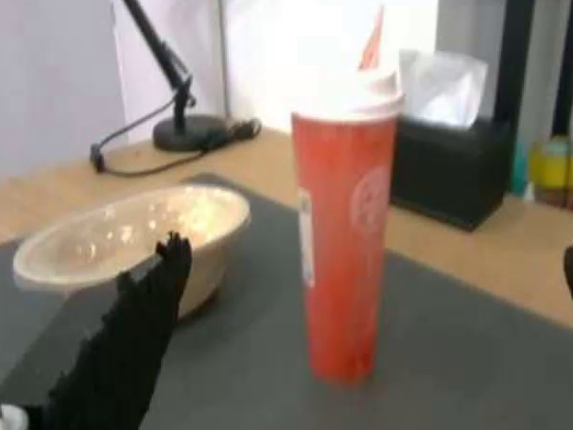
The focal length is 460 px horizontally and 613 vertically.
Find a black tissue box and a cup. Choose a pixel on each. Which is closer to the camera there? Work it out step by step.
Black tissue box: pixel (451, 173), depth: about 61.7 cm
Cup: pixel (343, 124), depth: about 29.9 cm
Depths: 29.9 < 61.7
Closer to the camera: cup
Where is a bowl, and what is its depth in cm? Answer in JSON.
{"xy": [92, 247], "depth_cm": 45.0}
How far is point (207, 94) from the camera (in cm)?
108.6
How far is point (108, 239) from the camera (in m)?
0.465
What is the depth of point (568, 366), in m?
0.404
